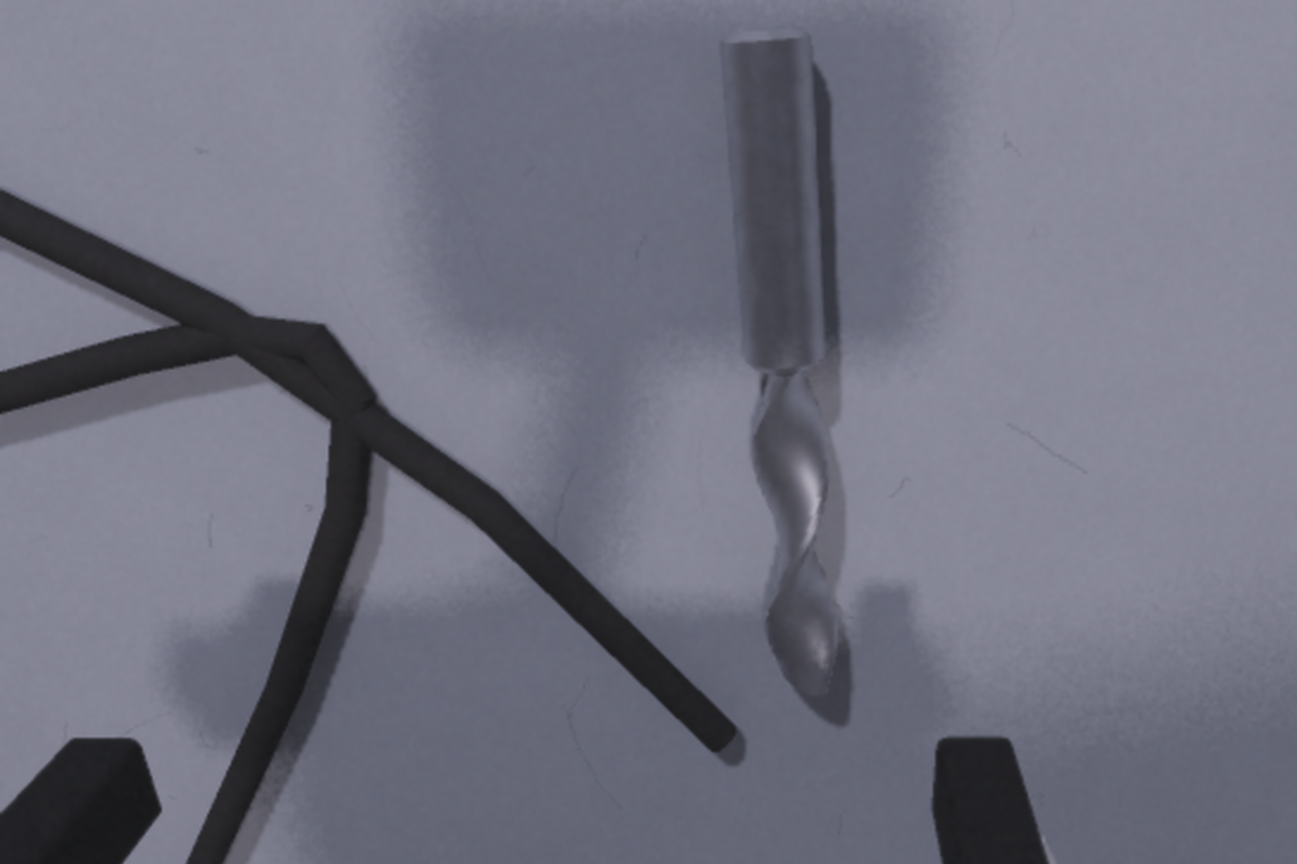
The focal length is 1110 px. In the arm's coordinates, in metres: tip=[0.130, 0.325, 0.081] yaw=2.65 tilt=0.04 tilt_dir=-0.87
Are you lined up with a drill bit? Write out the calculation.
Drill bit: at (784, 324)
Where the gripper would land: (627, 543)
Gap right in the picture ~ 0.027 m
Gap up in the picture ~ 0.039 m
Picture right, in the arm's axes = (cos(yaw), sin(yaw)) = (cos(2.65), sin(2.65)) = (-0.882, 0.472)
Picture up, in the arm's axes = (-sin(yaw), cos(yaw)) = (-0.472, -0.882)
Move = gap right * picture right + gap up * picture up = 0.027 * (-0.882, 0.472) + 0.039 * (-0.472, -0.882) = (-0.042, -0.022) m
Target = tip + move = (0.130, 0.325) + (-0.042, -0.022) = (0.088, 0.303) m
Distance to move = sqrt((-0.042)**2 + (-0.022)**2) = 0.047 m
Lined up (within 0.02 m)? 0.047 >= 0.02, so no
